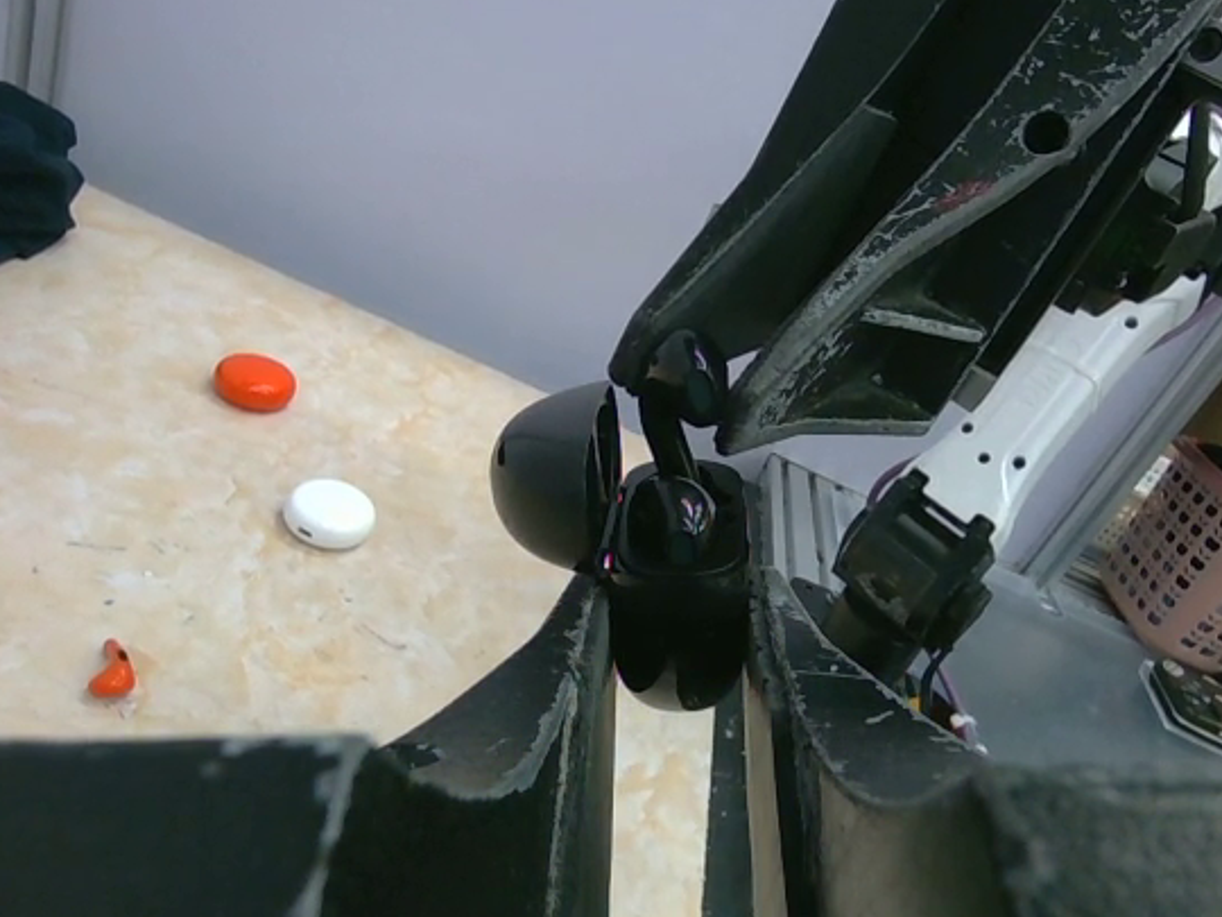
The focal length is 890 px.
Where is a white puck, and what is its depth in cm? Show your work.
Pixel: (329, 515)
Endpoints: (284, 515), (374, 515)
Span in pixels = 374 - 284 = 90 px
True span ≈ 4.8 cm
Depth = focal length × true span / span in pixels = 890 × 4.8 / 90 = 47.5 cm
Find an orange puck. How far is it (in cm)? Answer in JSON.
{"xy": [252, 381], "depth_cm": 56.2}
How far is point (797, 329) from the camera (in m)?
0.14
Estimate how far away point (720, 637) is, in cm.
12.5
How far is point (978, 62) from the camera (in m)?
0.16
